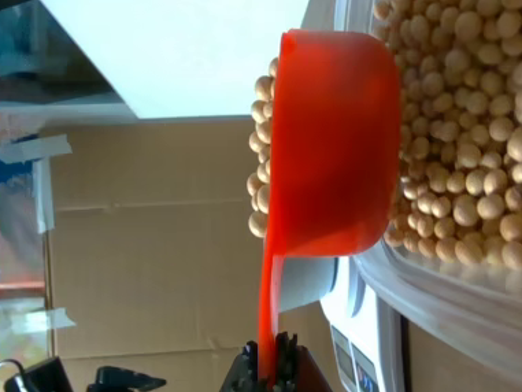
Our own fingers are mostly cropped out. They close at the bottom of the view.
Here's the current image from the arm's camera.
### can u tell if the scale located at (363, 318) is left or right of gripper
Reply in plain English.
The scale is positioned to the gripper's right.

### What move do the gripper fingers need, in their own frame, to reach the orange scoop? Reply in plain English.
For the jaws to reach the orange scoop, they need to travel 1.7 centimetres to the right, 4.7 centimetres up and 2.6 centimetres forward.

### How far is the scale from me, looking through this camera? Reply in plain English.
The scale is at a depth of 32.7 centimetres.

